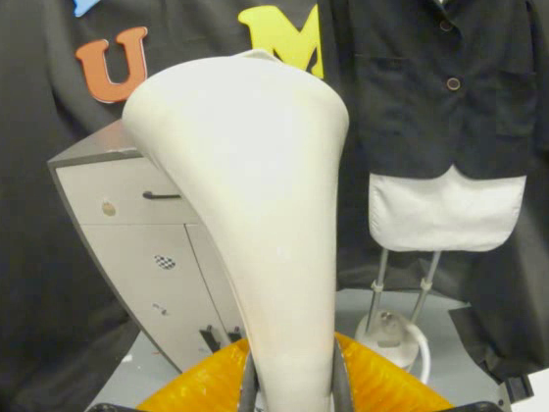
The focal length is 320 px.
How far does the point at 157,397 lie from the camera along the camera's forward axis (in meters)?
0.082

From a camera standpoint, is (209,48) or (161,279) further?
(209,48)

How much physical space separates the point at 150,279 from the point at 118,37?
0.878 meters

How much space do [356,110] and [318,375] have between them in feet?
1.713

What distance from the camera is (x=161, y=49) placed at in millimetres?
852

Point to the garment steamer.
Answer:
(254, 187)

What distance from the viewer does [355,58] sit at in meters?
0.473

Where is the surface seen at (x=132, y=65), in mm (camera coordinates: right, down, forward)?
(-478, -532, 868)

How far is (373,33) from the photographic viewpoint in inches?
17.06

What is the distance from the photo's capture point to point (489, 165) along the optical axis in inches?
18.90

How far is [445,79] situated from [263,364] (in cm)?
54.5

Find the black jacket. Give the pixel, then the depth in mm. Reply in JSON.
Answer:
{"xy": [429, 51], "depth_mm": 423}

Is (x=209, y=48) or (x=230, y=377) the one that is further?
(x=209, y=48)

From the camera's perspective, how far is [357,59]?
0.469 m

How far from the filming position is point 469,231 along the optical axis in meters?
0.546

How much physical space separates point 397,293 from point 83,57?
1632 millimetres

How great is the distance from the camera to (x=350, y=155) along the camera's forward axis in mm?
605

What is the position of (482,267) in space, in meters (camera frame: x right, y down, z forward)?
(0.908, 0.306, 1.143)

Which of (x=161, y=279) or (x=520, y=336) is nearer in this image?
(x=161, y=279)
